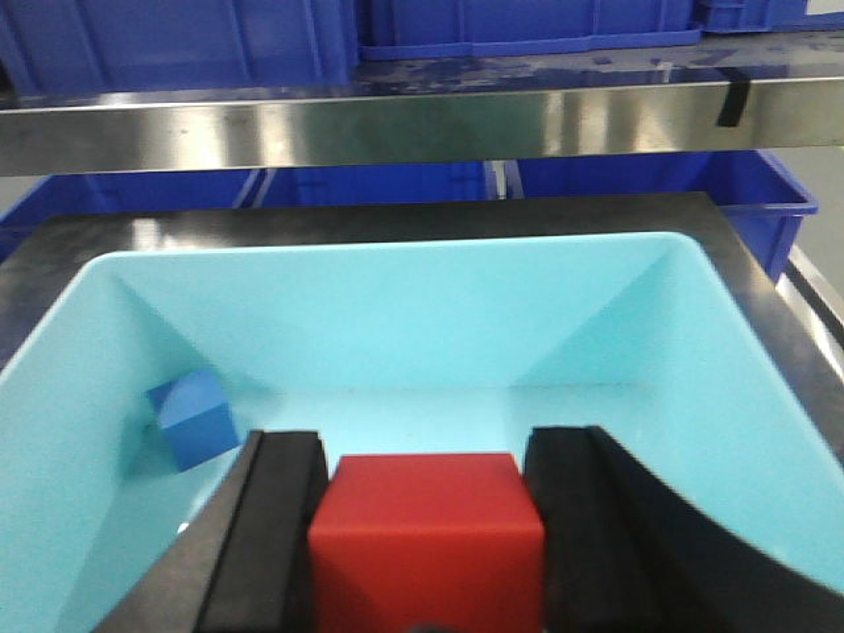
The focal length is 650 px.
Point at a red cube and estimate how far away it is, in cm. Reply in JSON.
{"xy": [423, 540], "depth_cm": 9.2}
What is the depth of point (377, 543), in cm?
9.1
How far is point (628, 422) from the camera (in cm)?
37.1
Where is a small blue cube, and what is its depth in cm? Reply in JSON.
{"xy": [191, 405], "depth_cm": 34.7}
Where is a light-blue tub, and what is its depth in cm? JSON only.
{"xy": [429, 346], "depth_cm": 38.2}
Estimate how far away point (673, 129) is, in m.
0.553
